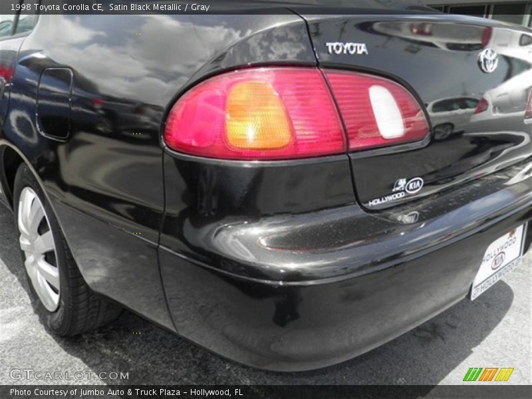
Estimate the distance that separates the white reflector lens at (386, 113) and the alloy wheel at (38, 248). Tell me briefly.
That's roughly 1.16 metres.

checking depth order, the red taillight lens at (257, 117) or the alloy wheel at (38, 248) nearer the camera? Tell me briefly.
The nearer one is the red taillight lens.

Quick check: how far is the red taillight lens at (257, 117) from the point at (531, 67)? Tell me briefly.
That's roughly 0.91 metres.

